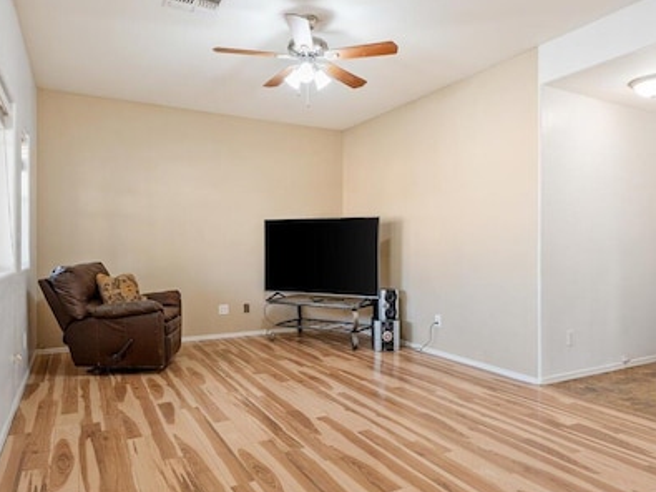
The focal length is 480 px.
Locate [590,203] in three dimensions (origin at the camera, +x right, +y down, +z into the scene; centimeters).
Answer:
(230, -37, 411)

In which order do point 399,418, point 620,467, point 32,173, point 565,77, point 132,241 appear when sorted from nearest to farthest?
point 620,467, point 399,418, point 565,77, point 32,173, point 132,241

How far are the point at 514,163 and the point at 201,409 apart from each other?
313cm

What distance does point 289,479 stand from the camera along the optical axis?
224 cm

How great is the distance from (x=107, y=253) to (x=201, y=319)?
1274mm

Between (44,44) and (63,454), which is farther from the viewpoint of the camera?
(44,44)

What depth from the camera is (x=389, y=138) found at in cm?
564

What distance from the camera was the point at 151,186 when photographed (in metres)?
5.44

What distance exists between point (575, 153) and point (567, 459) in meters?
2.63

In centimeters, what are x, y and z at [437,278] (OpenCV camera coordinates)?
(114, 34, 488)

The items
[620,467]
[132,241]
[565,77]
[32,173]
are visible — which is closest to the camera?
[620,467]

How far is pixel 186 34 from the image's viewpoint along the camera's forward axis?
363 cm

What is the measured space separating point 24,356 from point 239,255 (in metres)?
2.58

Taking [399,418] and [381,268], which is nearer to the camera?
[399,418]

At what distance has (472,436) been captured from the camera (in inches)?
108

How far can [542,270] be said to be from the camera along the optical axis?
3802 millimetres

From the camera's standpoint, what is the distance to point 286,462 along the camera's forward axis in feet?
7.90

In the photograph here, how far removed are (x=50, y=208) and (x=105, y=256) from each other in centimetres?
71

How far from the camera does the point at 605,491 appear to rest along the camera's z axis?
2.10 meters

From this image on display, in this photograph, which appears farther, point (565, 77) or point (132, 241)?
point (132, 241)

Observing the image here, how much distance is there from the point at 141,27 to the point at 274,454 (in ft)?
10.1

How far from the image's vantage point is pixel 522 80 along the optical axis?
3962 mm

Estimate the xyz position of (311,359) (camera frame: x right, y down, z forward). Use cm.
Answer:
(-16, 113, 470)
